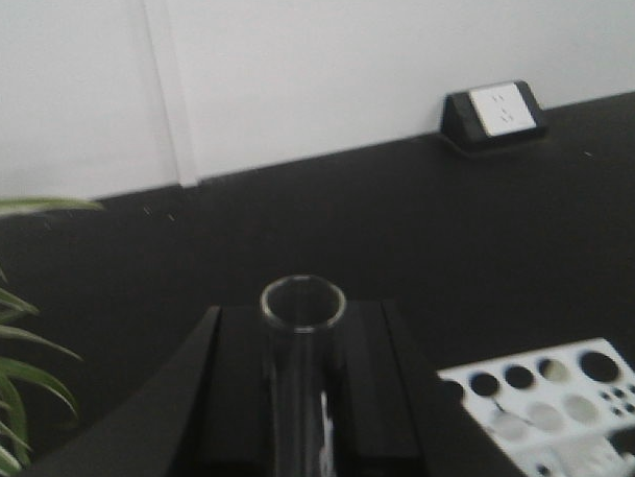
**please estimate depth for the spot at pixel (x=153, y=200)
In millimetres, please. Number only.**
737

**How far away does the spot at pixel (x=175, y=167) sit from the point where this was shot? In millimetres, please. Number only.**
753

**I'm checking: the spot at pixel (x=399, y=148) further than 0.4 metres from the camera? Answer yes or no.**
Yes.

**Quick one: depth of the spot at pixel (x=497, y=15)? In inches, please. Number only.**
31.0

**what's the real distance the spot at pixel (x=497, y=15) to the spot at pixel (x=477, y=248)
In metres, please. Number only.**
0.387

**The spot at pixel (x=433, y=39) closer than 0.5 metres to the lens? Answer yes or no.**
No.

